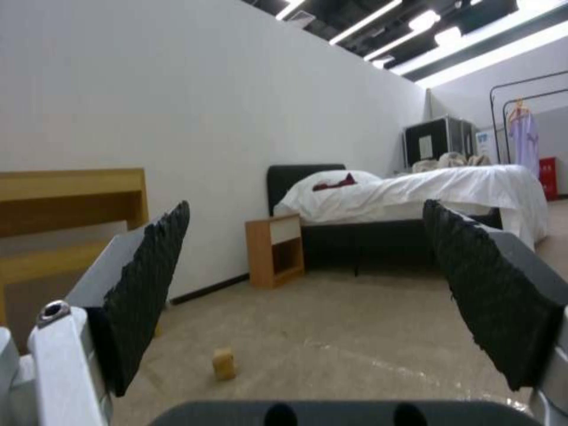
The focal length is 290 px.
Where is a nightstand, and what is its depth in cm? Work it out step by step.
Position in the image: (275, 237)
Endpoints: (247, 254), (302, 249)
Size in the image = √((302 − 247)² + (254 − 249)²) = 55 px
Real size ≈ 48.1 cm
Depth = focal length × real size / size in the image = 290 × 48.1 / 55 = 253.6 cm
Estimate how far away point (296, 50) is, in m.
3.522
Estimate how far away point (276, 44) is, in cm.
329.4
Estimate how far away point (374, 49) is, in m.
7.274
